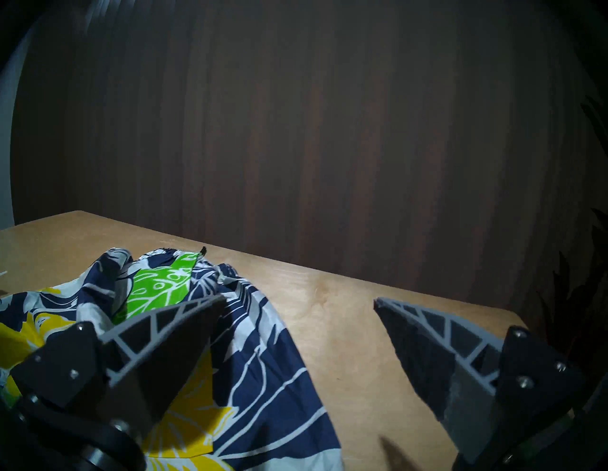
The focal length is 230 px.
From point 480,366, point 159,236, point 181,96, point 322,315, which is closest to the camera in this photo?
point 480,366

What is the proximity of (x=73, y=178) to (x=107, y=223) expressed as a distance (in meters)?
1.641

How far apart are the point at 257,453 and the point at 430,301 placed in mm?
334

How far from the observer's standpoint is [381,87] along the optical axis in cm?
77.2

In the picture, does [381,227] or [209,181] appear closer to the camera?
[381,227]

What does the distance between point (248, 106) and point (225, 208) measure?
478mm

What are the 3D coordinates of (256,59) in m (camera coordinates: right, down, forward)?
(-0.184, -0.735, 0.893)

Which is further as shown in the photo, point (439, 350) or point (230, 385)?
point (230, 385)

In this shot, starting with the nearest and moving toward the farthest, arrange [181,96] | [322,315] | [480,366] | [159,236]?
[480,366]
[322,315]
[159,236]
[181,96]

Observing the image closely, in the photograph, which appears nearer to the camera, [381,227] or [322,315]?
[322,315]

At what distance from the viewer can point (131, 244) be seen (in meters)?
0.454

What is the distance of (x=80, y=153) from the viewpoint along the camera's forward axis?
1.416 m

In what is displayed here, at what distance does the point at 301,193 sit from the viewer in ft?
3.221

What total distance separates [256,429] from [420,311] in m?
0.146

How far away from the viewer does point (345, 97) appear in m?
0.825

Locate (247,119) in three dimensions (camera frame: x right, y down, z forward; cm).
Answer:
(-23.0, -49.6, 97.3)

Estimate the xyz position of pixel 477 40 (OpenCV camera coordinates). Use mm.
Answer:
(620, -679, 609)

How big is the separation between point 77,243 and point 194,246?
0.261 meters

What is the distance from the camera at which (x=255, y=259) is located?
44.8 centimetres

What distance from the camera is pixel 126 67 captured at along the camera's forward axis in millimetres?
1110

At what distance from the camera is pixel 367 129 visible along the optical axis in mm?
827

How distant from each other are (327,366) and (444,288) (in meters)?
0.840

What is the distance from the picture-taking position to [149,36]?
1018 mm
